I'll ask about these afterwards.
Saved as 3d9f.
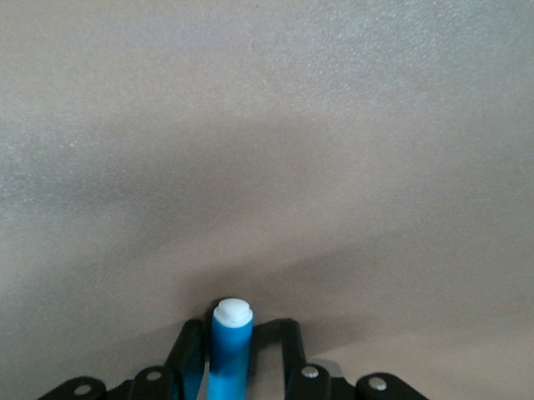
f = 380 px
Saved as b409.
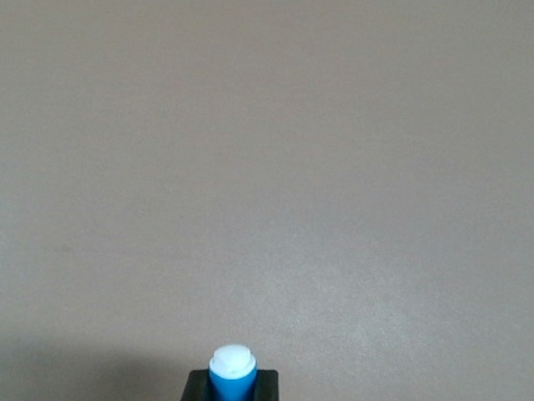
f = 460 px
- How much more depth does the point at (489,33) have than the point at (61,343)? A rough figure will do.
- around 9 centimeters
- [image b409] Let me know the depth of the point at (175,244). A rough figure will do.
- around 30 centimeters
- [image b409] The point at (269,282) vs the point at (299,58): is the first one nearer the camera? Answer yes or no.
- yes
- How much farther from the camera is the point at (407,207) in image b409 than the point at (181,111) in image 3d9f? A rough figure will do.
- 18 centimeters
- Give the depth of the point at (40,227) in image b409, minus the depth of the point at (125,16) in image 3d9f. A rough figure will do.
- 17 centimeters
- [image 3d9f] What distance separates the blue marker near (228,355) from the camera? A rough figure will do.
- around 14 centimeters
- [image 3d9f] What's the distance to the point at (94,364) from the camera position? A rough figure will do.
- around 16 centimeters
